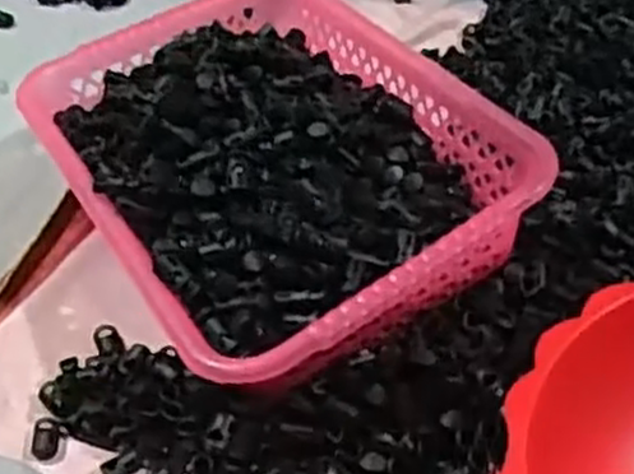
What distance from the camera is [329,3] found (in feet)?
2.175

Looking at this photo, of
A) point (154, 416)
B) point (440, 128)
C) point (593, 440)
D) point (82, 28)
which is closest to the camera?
point (593, 440)

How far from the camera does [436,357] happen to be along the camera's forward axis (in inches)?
19.28

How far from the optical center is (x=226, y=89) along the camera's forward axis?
1.804 ft

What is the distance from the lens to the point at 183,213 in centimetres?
50.9

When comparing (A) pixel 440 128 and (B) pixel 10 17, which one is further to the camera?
(B) pixel 10 17

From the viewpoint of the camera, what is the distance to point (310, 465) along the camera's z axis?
0.460 m

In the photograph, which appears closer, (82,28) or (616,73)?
(616,73)

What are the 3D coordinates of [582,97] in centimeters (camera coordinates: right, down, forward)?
(16.6, -8.7, 60.9)

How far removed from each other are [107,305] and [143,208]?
3.19 inches

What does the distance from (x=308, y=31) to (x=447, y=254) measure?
0.268 metres

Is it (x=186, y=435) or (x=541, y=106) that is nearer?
(x=186, y=435)

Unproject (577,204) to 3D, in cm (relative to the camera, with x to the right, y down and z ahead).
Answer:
(15.0, -1.9, 55.8)

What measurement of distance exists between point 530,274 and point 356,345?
10.7 cm

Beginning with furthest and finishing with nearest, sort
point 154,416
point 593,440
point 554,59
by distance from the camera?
1. point 554,59
2. point 154,416
3. point 593,440

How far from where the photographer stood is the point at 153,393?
497 millimetres

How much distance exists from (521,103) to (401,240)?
0.171 m

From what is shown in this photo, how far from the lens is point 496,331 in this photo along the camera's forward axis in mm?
502

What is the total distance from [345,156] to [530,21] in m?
0.229

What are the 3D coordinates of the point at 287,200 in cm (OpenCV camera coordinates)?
(-1.5, -1.9, 50.4)

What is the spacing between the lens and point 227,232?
0.495 meters

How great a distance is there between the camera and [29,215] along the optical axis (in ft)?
2.043

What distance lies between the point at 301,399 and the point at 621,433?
153 millimetres
